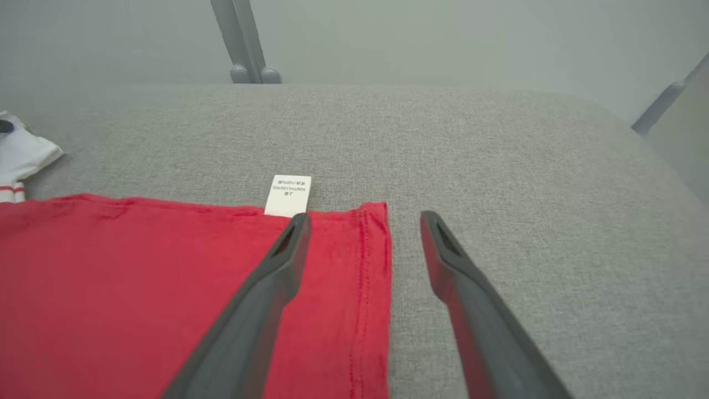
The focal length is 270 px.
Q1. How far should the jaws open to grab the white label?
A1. 2.7 cm

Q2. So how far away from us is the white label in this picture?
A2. 18.6 cm

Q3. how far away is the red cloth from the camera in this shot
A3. 15.3 cm

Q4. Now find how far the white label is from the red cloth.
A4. 10.1 cm

